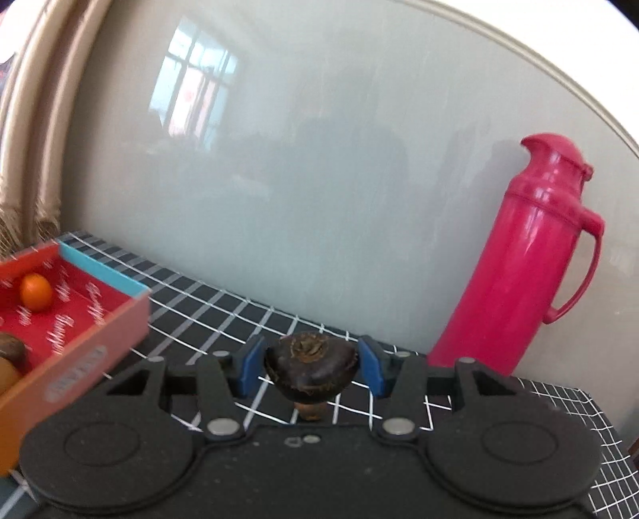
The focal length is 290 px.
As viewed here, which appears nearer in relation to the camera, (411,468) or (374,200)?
(411,468)

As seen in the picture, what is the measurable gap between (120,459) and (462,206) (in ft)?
1.484

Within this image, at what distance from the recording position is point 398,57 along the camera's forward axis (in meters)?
0.336

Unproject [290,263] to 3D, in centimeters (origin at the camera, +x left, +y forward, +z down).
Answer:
(3.3, 44.8, -1.2)

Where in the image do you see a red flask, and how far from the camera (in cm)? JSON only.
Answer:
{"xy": [523, 272], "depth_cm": 29.9}

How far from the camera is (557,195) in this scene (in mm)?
259

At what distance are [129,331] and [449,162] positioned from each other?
448 mm

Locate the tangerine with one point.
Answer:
(36, 292)

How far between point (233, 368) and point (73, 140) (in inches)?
26.13

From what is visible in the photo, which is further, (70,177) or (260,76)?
(70,177)

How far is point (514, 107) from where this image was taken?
327 mm

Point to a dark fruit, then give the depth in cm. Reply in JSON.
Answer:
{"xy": [310, 371], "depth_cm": 12.5}

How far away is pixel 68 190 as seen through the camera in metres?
0.457

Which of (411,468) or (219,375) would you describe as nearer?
(411,468)

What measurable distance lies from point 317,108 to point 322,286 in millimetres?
264

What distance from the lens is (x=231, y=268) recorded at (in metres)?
0.462

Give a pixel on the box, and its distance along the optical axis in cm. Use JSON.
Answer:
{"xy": [80, 343], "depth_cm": 16.6}

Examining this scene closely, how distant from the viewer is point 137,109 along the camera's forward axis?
1.324 ft

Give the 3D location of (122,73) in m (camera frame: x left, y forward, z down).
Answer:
(0.363, 0.383, -0.378)

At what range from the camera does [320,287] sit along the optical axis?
1.482 feet

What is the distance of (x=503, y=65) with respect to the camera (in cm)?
30.7
